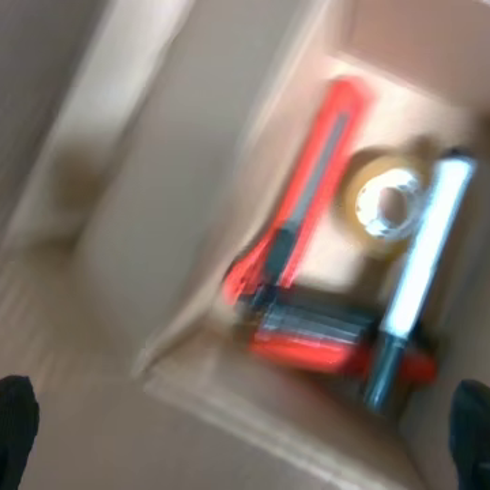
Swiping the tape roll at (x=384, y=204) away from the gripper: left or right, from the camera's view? Right.
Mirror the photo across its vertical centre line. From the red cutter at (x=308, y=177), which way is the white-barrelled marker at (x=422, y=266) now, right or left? Left.
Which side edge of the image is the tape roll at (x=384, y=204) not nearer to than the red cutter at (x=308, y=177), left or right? Left.
